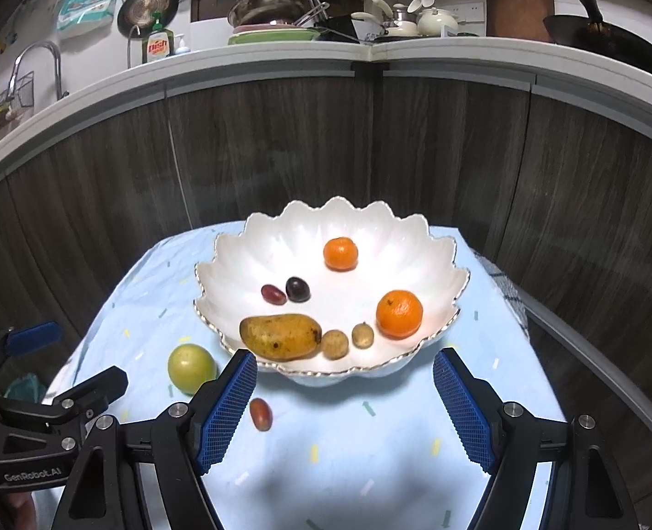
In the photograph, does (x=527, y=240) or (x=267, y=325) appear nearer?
(x=267, y=325)

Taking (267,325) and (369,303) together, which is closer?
(267,325)

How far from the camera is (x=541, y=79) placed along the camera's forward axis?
0.23 m

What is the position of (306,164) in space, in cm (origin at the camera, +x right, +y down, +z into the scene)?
(-4.5, -22.1, 59.2)

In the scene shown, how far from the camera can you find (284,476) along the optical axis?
169 millimetres

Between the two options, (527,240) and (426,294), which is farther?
(527,240)

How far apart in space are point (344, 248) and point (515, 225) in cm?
27.3

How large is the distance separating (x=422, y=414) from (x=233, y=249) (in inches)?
10.90

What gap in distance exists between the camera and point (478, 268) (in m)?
0.35

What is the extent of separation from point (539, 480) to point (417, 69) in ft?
2.04

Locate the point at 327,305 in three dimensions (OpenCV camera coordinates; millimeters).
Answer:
(1, 45, 314)

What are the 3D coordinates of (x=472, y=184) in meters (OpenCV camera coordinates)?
(0.245, -0.138, 0.419)

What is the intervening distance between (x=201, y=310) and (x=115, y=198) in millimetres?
396

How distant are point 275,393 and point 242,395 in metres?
0.15

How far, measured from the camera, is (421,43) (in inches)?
14.29

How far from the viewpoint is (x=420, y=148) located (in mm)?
497

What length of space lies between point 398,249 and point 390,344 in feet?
0.46

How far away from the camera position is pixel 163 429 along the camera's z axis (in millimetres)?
63

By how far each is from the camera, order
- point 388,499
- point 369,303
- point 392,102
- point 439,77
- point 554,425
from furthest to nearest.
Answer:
1. point 392,102
2. point 439,77
3. point 369,303
4. point 388,499
5. point 554,425

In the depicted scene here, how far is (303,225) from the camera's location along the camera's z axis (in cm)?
39.4

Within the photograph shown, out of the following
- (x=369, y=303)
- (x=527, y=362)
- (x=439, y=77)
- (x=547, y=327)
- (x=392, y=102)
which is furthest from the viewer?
(x=392, y=102)

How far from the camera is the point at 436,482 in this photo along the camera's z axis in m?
0.15

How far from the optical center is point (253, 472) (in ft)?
0.56
